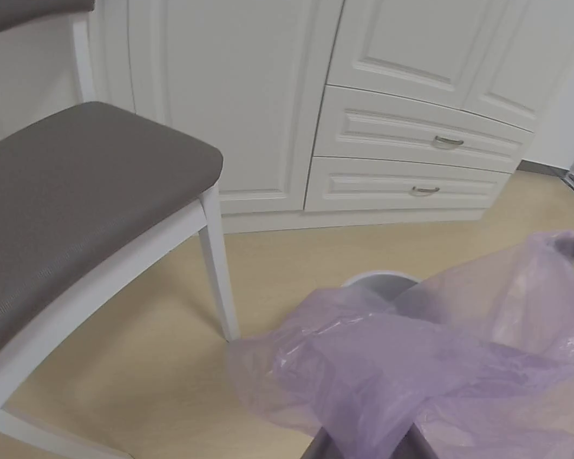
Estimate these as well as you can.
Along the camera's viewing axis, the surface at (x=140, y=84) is 53.0 cm out.
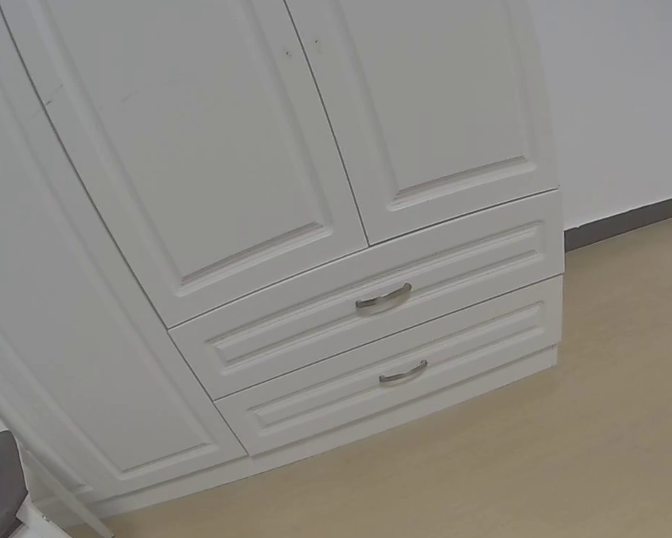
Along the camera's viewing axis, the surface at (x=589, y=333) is 91.8 cm out.
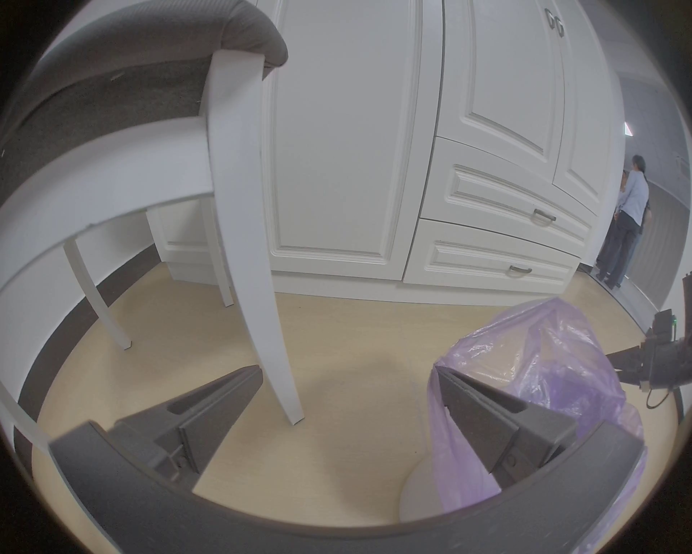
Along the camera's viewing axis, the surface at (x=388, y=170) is 35.1 cm out.
